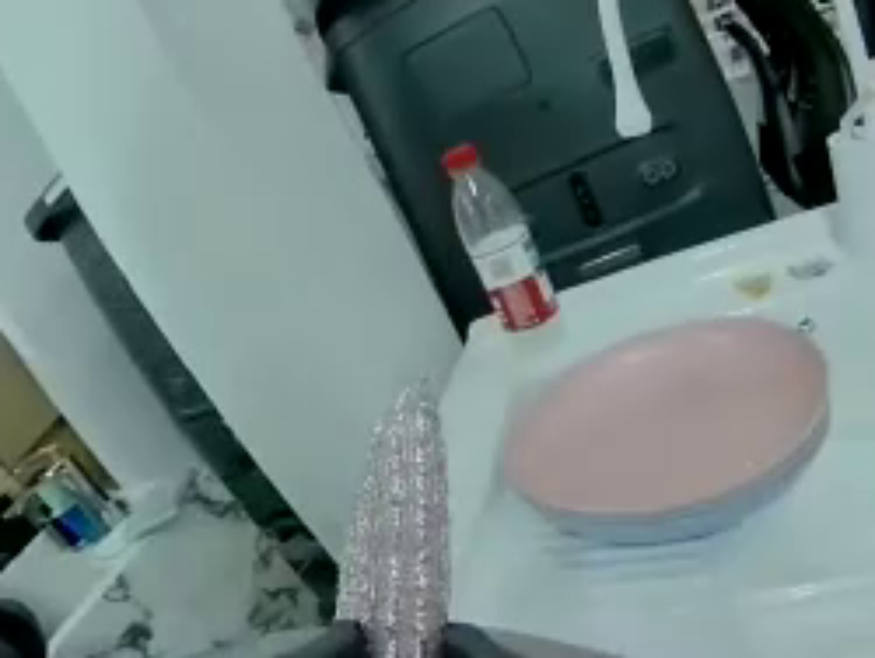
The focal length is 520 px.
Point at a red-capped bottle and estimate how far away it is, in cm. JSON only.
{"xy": [481, 246], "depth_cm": 50.9}
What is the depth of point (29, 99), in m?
0.46
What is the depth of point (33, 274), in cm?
107.2
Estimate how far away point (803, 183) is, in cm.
81.0
